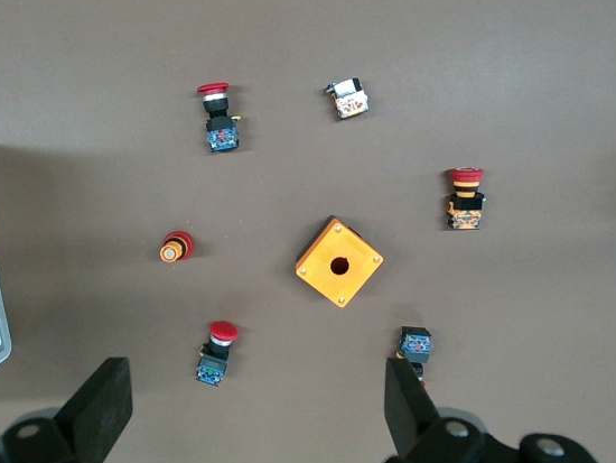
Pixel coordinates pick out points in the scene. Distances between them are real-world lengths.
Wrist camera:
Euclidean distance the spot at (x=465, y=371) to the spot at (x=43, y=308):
58.0 cm.
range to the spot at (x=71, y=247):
55.4 cm.
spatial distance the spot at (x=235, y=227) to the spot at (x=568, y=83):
45.1 cm.
